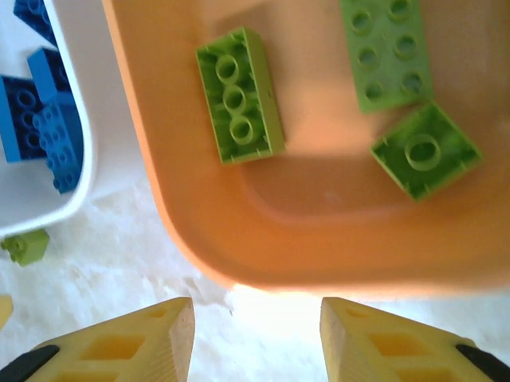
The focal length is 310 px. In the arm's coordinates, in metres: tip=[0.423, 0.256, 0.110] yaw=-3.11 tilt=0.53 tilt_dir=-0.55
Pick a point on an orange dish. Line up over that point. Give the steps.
Orange dish: at (200, 239)
Spot straight below the gripper: (303, 261)
Error right in the picture ≈ -0.046 m
Error up in the picture ≈ 0.005 m
Picture right, in the arm's axes = (cos(yaw), sin(yaw)) = (cos(-3.11), sin(-3.11)) = (-1.000, -0.032)
Picture up, in the arm's axes = (-sin(yaw), cos(yaw)) = (0.032, -1.000)
Move = error right × picture right + error up × picture up = -0.046 × (-1.000, -0.032) + 0.005 × (0.032, -1.000) = (0.046, -0.004) m
New position = tip + move = (0.423, 0.256) + (0.046, -0.004) = (0.469, 0.252) m
Length of the move = √(0.046² + (-0.004)²) = 0.046 m
Lined up already (within 0.02 m)? 0.046 ≥ 0.02, so no
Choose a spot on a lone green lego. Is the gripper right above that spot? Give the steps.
Lone green lego: at (25, 247)
Spot straight below the gripper: (303, 261)
Error right in the picture ≈ -0.262 m
Error up in the picture ≈ -0.043 m (measured in the arm's xy plane; from this camera angle, the point appears above the landing spot)
Picture right, in the arm's axes = (cos(yaw), sin(yaw)) = (cos(-3.11), sin(-3.11)) = (-1.000, -0.032)
Picture up, in the arm's axes = (-sin(yaw), cos(yaw)) = (0.032, -1.000)
Move = error right × picture right + error up × picture up = -0.262 × (-1.000, -0.032) + (-0.043) × (0.032, -1.000) = (0.261, 0.051) m
New position = tip + move = (0.423, 0.256) + (0.261, 0.051) = (0.684, 0.307) m
Length of the move = √(0.261² + 0.051²) = 0.266 m
Lined up (within 0.02 m)? 0.266 ≥ 0.02, so no
